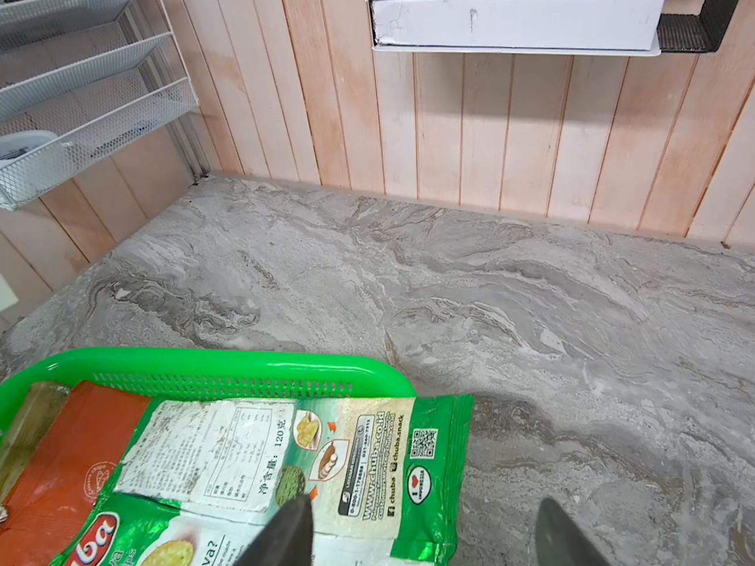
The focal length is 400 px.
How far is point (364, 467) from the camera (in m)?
0.291
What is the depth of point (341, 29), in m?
0.583
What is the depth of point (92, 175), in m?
0.644
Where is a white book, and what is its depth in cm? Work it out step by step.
Location: (517, 19)
Endpoints: (370, 5), (664, 5)
Apparent span = 664 - 370 = 294 px
Actual span ≈ 25.9 cm
Depth = focal length × actual span / apparent span = 400 × 25.9 / 294 = 35.2 cm
